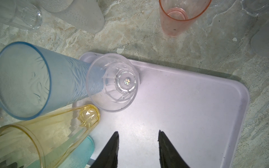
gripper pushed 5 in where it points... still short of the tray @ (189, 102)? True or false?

false

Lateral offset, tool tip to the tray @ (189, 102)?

right by 4.5 in

